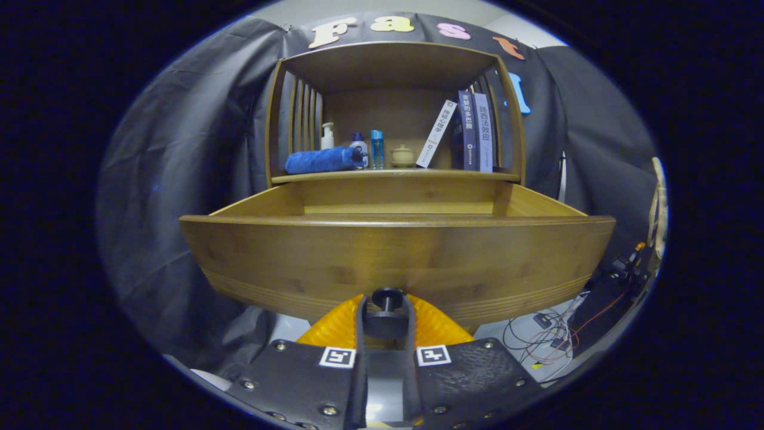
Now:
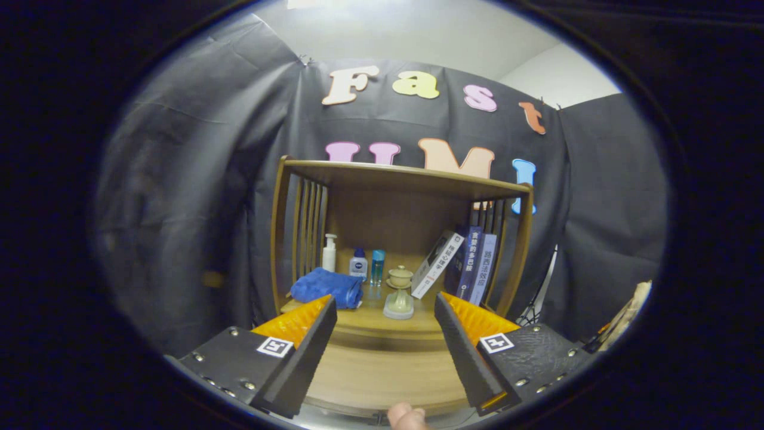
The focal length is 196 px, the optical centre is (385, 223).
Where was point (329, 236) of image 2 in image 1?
[326, 125]
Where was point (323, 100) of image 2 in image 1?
[309, 45]
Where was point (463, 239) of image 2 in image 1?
[456, 104]
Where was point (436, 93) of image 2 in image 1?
[411, 28]
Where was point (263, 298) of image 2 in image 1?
hidden
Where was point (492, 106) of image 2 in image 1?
[466, 36]
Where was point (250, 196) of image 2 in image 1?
[249, 124]
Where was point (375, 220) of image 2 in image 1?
[370, 113]
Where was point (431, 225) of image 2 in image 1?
[426, 115]
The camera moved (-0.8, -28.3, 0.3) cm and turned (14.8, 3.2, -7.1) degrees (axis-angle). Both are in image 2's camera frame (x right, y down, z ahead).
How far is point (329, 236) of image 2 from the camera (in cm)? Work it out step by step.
In image 1: (326, 125)
Lens distortion: too large to triangulate
Depth ≈ 60.7 cm
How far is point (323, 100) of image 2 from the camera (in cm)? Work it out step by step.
In image 1: (309, 45)
Lens distortion: too large to triangulate
Depth ≈ 75.7 cm
